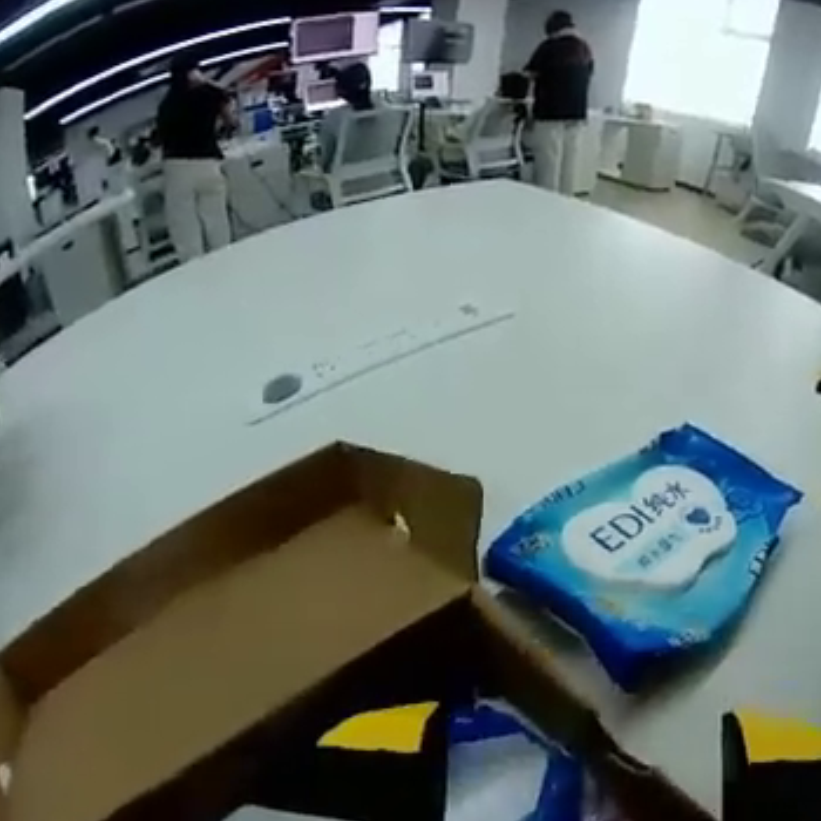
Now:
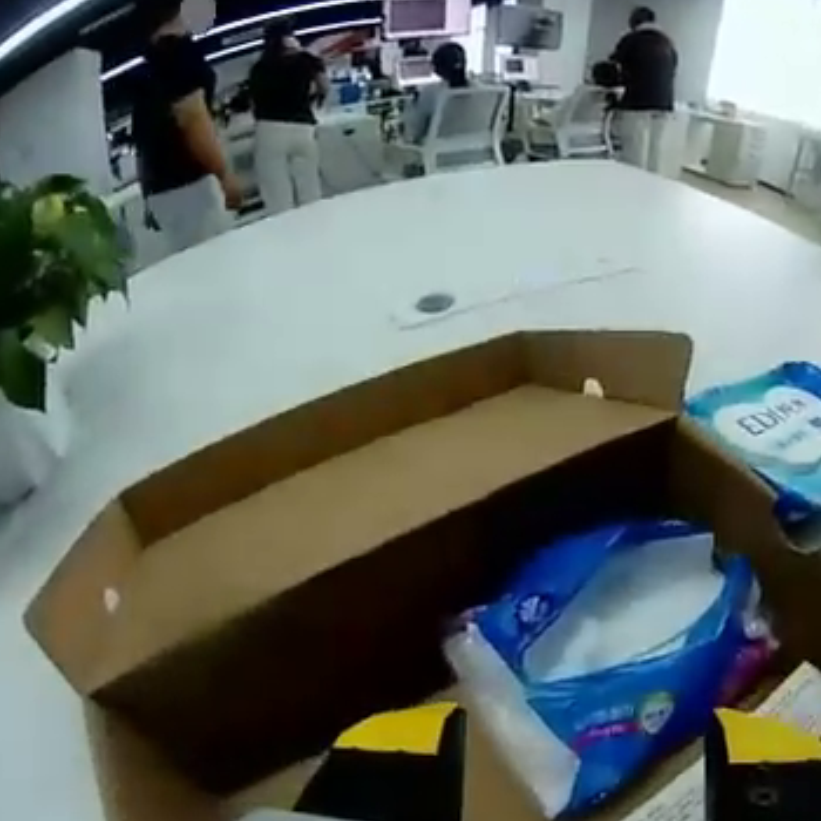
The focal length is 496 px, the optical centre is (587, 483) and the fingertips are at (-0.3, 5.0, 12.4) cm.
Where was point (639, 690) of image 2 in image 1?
out of view
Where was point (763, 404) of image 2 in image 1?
[629, 501]
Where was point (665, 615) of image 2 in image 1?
[489, 814]
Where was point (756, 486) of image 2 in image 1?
[566, 685]
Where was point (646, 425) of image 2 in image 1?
[436, 607]
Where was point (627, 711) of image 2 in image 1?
out of view
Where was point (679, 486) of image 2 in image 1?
[493, 661]
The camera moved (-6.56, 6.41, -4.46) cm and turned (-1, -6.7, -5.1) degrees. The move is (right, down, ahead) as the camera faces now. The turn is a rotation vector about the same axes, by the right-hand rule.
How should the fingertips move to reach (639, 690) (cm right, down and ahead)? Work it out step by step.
Same point in image 1: out of view, so can't triangulate
Depth by eye ≈ 16.9 cm
Right of the camera ≈ 1.9 cm
Down from the camera ≈ 7.5 cm
Offset = (right, down, depth) − fingertips = (1.9, 7.5, 16.9) − (-0.3, 5.0, 12.4) = (2.2, 2.5, 4.5) cm
Between the fingers? no
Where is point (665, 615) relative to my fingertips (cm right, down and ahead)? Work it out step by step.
Same point in image 1: (489, 814)
Lens distortion: too large to triangulate
Depth by eye ≈ 19.9 cm
Right of the camera ≈ 3.2 cm
Down from the camera ≈ 5.5 cm
Offset = (right, down, depth) − fingertips = (3.2, 5.5, 19.9) − (-0.3, 5.0, 12.4) = (3.5, 0.5, 7.5) cm
Between the fingers? no
